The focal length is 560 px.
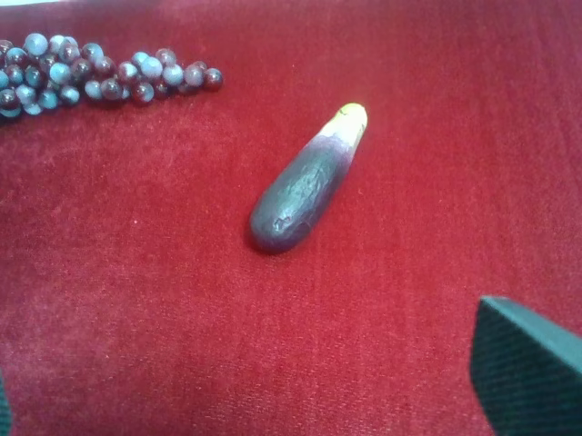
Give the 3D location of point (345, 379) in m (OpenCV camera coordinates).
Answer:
(0.032, 0.098, 0.362)

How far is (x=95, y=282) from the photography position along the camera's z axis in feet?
1.378

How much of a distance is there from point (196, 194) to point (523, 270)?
25.4 cm

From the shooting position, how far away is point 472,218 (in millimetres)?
419

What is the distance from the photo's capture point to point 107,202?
1.512ft

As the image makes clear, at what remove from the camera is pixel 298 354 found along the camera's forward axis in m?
0.374

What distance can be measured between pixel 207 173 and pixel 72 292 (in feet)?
0.463

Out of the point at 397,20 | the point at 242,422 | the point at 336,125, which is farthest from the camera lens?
the point at 397,20

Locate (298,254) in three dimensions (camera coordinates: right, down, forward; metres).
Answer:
(0.002, 0.020, 0.416)

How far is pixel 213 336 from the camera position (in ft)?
1.269

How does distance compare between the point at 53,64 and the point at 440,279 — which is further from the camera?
the point at 53,64

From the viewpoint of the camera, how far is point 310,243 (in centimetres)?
42.0

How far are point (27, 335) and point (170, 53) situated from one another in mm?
271

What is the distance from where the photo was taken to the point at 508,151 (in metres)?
0.448

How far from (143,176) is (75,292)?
112 millimetres

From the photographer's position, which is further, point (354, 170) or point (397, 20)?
point (397, 20)

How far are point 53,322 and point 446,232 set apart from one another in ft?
0.964

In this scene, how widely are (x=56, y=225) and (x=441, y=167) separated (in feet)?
1.024

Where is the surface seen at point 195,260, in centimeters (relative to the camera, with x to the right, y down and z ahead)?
(-7.5, 2.4, 42.2)

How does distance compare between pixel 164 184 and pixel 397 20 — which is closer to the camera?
pixel 164 184

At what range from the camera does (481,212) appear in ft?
1.380

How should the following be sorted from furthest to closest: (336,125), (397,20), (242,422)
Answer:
(397,20) → (336,125) → (242,422)

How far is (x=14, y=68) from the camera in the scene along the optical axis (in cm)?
49.4
